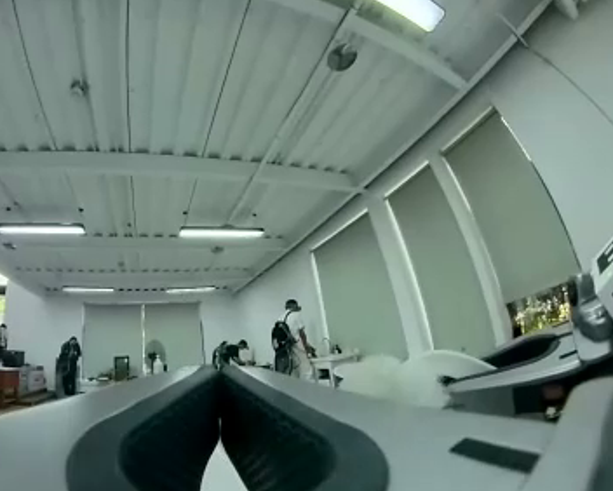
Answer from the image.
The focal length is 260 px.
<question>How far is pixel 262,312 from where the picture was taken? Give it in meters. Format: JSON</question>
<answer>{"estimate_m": 5.91}</answer>
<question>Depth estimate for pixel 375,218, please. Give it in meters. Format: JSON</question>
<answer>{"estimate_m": 3.47}</answer>
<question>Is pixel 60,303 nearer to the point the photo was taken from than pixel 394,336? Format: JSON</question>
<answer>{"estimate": false}</answer>
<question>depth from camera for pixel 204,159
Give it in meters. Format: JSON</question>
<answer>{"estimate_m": 2.36}</answer>
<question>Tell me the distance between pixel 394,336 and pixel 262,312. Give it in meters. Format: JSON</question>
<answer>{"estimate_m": 3.37}</answer>
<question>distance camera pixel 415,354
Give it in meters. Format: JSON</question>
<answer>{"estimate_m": 2.91}</answer>
